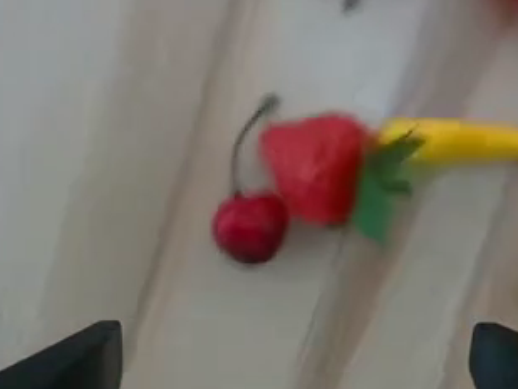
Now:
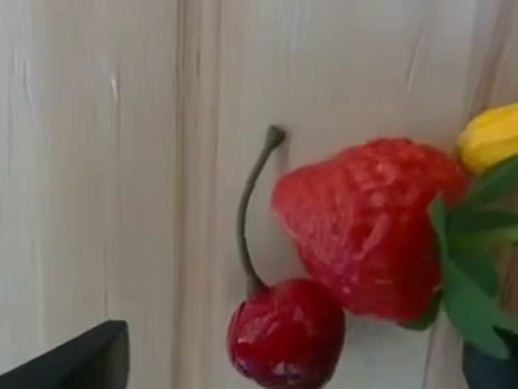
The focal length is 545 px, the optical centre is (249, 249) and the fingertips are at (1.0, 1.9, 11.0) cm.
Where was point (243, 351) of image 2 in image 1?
[220, 229]
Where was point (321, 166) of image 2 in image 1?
[295, 125]
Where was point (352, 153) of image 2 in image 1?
[316, 121]
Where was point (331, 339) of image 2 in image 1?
[277, 233]
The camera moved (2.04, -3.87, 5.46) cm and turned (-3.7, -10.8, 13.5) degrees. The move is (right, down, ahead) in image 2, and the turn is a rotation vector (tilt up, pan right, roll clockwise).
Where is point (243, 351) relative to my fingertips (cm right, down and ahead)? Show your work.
Same point in image 1: (220, 229)
Lens distortion: small
With the camera's turn undone = (220, 229) rotated by (3.7, 10.8, -13.5) degrees = (314, 189)
Disparity in y = 189 − 351 = -162 px
Pixels from centre = 189 − 249 = -60 px
Depth = (focal length × move down − pixels from centre × move ahead) / disparity = (545 × (-3.87) − (-60) × 5.46) / (-162) = (-2109.15 − (-327.6)) / (-162) = -1781.55 / (-162) = 11.0 cm
Right of the camera = (x − centre x) × depth / focal length = (243 − 249) × 11.0 / 545 = -0.1 cm
Down from the camera = (y − centre y) × depth / focal length = (351 − 249) × 11.0 / 545 = 2.1 cm
From the fingertips = (right, down, depth) − fingertips = (-0.1, 2.1, 11.0) − (1.0, 1.9, 11.0) = (-1.1, 0.2, 0.0) cm
Between the fingers? yes
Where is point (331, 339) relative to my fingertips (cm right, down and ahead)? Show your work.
Same point in image 1: (277, 233)
Lens distortion: small
With the camera's turn undone = (277, 233) rotated by (3.7, 10.8, -13.5) degrees = (373, 178)
Disparity in y = 178 − 339 = -161 px
Pixels from centre = 178 − 249 = -71 px
Depth = (focal length × move down − pixels from centre × move ahead) / disparity = (545 × (-3.87) − (-71) × 5.46) / (-161) = (-2109.15 − (-387.66)) / (-161) = -1721.49 / (-161) = 10.7 cm
Right of the camera = (x − centre x) × depth / focal length = (331 − 249) × 10.7 / 545 = 1.6 cm
Down from the camera = (y − centre y) × depth / focal length = (339 − 249) × 10.7 / 545 = 1.8 cm
From the fingertips = (right, down, depth) − fingertips = (1.6, 1.8, 10.7) − (1.0, 1.9, 11.0) = (0.6, -0.1, -0.3) cm
Between the fingers? yes
